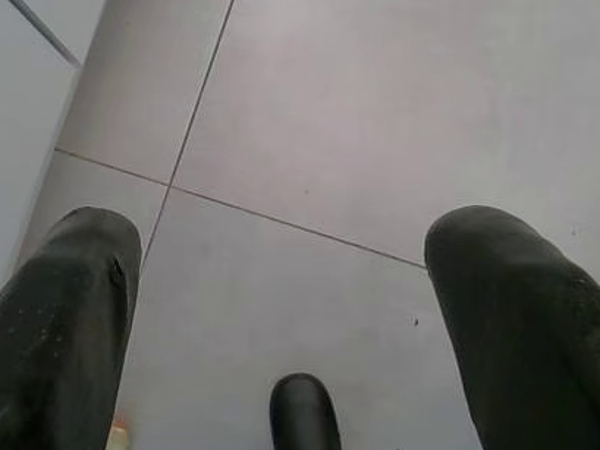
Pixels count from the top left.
the spot at pixel <129, 252> distance from lens = 94 millimetres
distance camera to the spot at pixel <530, 242> = 88 millimetres
further back: the spot at pixel <436, 249> or the spot at pixel <57, 189> = the spot at pixel <57, 189>
